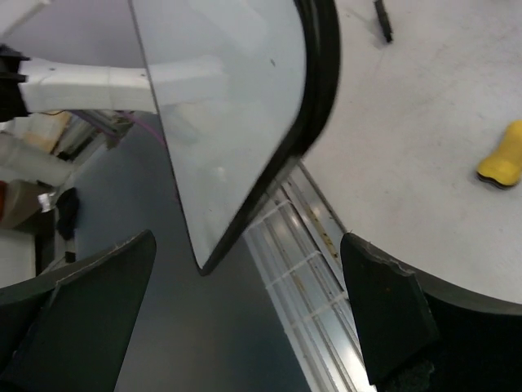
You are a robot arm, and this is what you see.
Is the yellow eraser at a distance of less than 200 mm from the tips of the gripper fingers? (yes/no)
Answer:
No.
